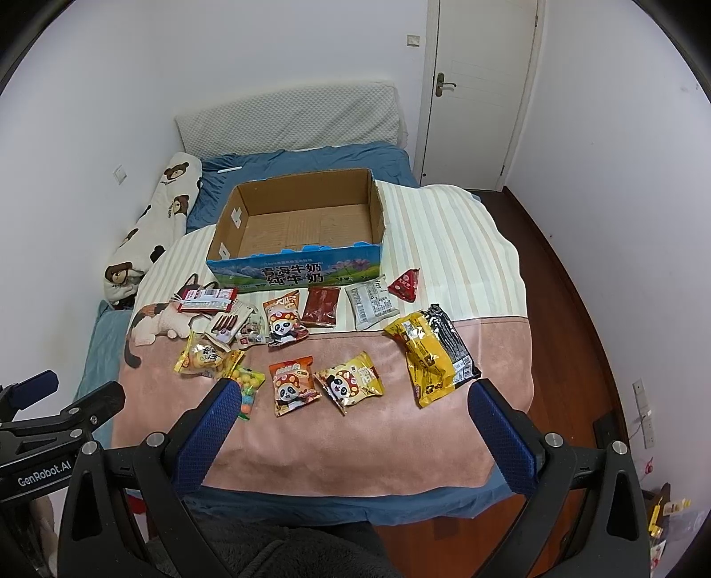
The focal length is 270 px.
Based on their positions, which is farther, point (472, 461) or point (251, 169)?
point (251, 169)

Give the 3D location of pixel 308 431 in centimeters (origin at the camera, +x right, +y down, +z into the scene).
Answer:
(-7.3, 21.7, 41.1)

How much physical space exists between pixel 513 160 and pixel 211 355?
2482 millimetres

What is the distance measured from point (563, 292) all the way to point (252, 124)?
235.3 centimetres

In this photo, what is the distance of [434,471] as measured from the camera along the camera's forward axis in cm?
38.6

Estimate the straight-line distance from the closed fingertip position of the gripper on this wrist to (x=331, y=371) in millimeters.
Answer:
323

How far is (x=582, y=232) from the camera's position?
1.29 m

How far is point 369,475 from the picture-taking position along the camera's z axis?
15.54 inches

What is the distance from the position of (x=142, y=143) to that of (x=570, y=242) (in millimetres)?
2743

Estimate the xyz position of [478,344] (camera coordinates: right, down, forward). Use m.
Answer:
(0.226, 0.082, 0.454)

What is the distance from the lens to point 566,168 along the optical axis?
1267mm

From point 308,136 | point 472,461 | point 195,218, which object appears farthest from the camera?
point 308,136

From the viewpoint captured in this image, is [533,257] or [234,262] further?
[533,257]

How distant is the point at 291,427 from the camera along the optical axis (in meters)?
0.41

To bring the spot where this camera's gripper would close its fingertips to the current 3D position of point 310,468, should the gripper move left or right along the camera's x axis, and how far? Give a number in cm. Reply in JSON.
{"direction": "left", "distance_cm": 7.2}

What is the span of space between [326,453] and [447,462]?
0.667ft

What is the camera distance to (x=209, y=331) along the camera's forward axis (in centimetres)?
47.5

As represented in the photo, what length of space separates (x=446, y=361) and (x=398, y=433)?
139 millimetres

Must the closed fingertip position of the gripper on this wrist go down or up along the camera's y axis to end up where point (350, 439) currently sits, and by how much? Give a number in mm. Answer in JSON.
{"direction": "down", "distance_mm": 190}

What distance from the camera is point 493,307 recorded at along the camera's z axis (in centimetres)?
48.2

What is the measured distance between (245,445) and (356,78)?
1.88 meters

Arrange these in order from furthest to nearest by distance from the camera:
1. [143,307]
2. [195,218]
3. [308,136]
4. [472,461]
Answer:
1. [308,136]
2. [195,218]
3. [143,307]
4. [472,461]

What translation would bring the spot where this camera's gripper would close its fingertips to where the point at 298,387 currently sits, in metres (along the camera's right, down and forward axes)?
(-0.090, 0.107, 0.301)

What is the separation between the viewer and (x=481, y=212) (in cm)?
63.1

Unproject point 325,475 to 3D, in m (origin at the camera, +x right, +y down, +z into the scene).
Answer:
(-0.047, 0.298, 0.397)

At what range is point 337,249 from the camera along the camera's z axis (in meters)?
0.45
